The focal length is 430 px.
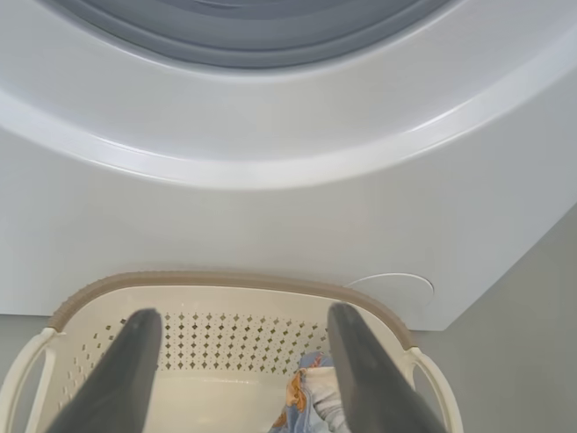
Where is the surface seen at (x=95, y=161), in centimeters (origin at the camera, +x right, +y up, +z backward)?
(-12.2, 3.5, -26.6)

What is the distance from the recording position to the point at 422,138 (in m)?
0.29

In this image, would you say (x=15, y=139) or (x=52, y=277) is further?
(x=52, y=277)

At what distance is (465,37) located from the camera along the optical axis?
0.819 ft

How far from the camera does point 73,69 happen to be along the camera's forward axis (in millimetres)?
234

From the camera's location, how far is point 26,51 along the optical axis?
0.22 meters

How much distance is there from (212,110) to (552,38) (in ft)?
0.64

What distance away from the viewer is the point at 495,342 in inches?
20.25

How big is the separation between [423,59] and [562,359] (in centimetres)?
43.8

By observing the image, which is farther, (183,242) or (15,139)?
(183,242)

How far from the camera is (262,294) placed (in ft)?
1.20

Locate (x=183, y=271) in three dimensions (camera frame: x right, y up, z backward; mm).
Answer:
(-86, -46, -346)

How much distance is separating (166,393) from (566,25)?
410 millimetres

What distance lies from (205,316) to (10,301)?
184mm

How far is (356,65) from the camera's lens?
0.833 ft

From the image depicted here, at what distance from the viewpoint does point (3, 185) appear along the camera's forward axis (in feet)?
0.88

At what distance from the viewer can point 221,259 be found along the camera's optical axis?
1.174 feet

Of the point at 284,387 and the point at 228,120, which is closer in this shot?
the point at 228,120

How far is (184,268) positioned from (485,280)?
0.28m

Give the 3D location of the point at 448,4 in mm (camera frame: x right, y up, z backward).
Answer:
(82, 109, -234)

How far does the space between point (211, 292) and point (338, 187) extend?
0.14m
